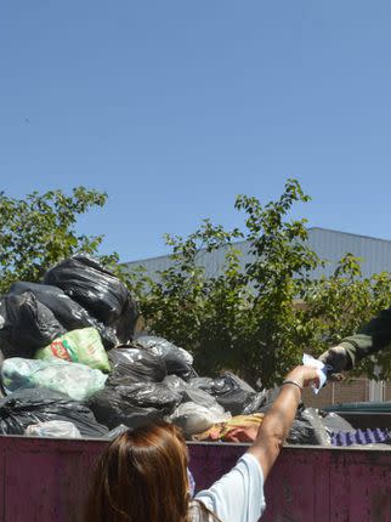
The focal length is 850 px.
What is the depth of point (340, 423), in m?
5.352
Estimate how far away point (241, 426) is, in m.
4.340
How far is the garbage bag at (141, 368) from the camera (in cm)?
542.6
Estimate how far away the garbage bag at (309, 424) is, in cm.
443.8
